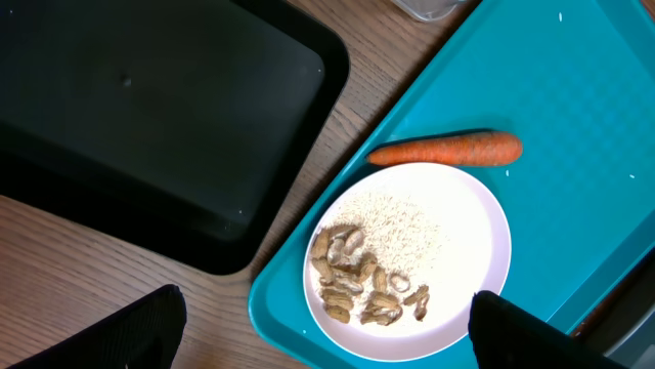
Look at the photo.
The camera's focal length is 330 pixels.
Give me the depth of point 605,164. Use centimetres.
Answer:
31.2 centimetres
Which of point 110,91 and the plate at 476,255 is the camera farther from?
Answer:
The plate at 476,255
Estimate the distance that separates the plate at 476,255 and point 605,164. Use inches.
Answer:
6.0 inches
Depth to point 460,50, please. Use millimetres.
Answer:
263 millimetres
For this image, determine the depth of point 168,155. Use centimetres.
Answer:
24.8 centimetres
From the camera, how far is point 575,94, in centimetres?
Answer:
28.8 centimetres
